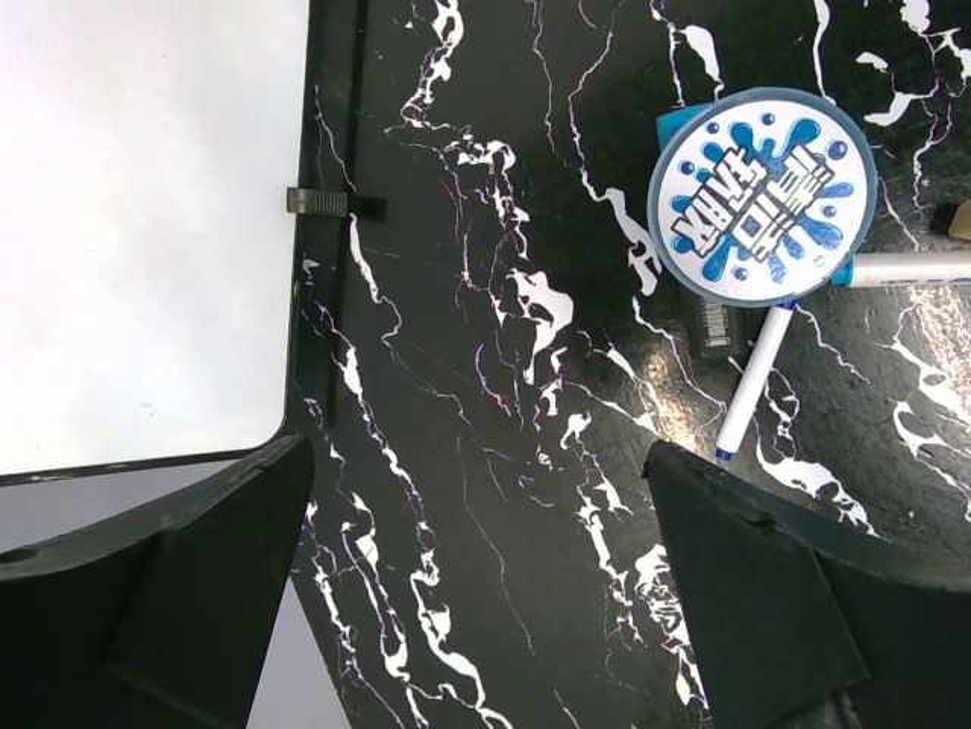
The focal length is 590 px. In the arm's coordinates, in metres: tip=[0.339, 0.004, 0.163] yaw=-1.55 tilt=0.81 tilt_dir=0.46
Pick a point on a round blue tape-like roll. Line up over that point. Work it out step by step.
Round blue tape-like roll: at (763, 186)
Where the gripper would land: (610, 368)
Error right in the image ≈ 0.061 m
Error up in the image ≈ 0.071 m
Image right, in the arm's axes = (cos(yaw), sin(yaw)) = (cos(-1.55), sin(-1.55)) = (0.021, -1.000)
Image up, in the arm's axes = (-sin(yaw), cos(yaw)) = (1.000, 0.021)
Move = error right × image right + error up × image up = 0.061 × (0.021, -1.000) + 0.071 × (1.000, 0.021) = (0.072, -0.060) m
Goal = tip + move = (0.339, 0.004) + (0.072, -0.060) = (0.411, -0.056) m
Distance to move = √(0.072² + (-0.060)²) = 0.094 m
Lined up before the move (within 0.02 m)? 0.094 ≥ 0.02, so no
